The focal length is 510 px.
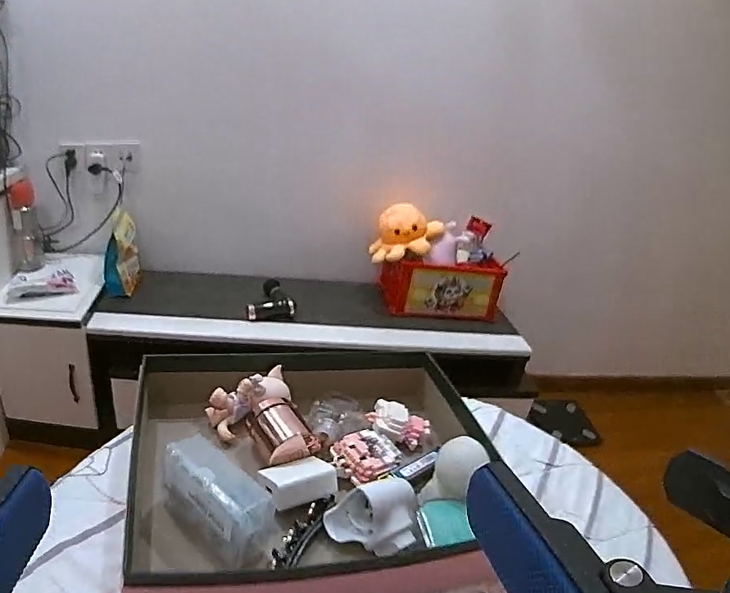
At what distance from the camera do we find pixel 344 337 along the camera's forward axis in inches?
49.15

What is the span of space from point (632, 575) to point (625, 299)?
2034 mm

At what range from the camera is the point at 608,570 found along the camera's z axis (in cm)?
7.3

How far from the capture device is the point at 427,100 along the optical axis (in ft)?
4.568

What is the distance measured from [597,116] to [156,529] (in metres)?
1.712

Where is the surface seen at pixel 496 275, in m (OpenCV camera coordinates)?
(0.380, -0.061, 1.414)

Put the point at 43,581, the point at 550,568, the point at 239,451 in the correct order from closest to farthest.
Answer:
the point at 550,568
the point at 43,581
the point at 239,451

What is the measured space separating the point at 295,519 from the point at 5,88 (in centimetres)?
145.1

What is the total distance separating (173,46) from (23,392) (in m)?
1.041

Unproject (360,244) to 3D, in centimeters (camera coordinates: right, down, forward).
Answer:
(-1.3, -15.7, 153.3)

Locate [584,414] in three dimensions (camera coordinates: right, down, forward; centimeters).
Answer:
(87.0, 43.5, 179.6)

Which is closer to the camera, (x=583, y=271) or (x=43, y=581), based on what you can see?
(x=43, y=581)

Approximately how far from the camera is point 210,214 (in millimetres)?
1402

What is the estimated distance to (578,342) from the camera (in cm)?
187.6

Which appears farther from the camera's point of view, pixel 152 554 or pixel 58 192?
pixel 58 192

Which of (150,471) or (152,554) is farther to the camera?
(150,471)

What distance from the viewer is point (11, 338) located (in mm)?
1036

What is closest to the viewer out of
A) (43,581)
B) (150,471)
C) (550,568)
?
(550,568)

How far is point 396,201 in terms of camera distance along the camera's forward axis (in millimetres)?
1502

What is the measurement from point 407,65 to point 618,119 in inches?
31.02

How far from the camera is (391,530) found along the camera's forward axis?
1.049 feet

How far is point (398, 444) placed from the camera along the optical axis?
447 millimetres

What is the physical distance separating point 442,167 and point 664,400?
154.8 cm
